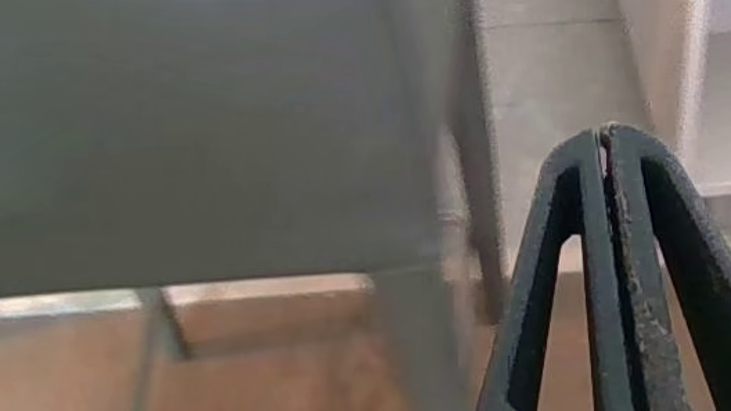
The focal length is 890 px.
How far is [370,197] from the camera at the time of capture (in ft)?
1.342

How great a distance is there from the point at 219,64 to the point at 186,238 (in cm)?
9.8

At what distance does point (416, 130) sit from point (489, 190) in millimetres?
554

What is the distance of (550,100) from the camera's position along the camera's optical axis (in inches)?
54.51

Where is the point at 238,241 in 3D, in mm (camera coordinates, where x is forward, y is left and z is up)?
(430, 56, -16)

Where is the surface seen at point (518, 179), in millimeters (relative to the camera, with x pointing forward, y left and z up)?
(1255, -219, 38)

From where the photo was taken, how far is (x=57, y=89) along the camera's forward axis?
0.379 meters

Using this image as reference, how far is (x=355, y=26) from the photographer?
0.351 meters

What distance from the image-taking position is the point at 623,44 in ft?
4.789

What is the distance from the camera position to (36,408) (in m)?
1.120

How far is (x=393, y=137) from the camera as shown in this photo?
0.387 m

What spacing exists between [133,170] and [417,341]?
16.9cm

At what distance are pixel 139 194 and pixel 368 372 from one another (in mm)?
686

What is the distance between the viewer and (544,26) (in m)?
1.534

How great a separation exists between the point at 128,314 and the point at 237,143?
86.6 cm

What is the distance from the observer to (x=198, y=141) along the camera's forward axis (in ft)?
1.287

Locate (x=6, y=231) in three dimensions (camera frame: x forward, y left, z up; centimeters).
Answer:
(43.2, 15.6, -1.1)

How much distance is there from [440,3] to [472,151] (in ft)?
1.131
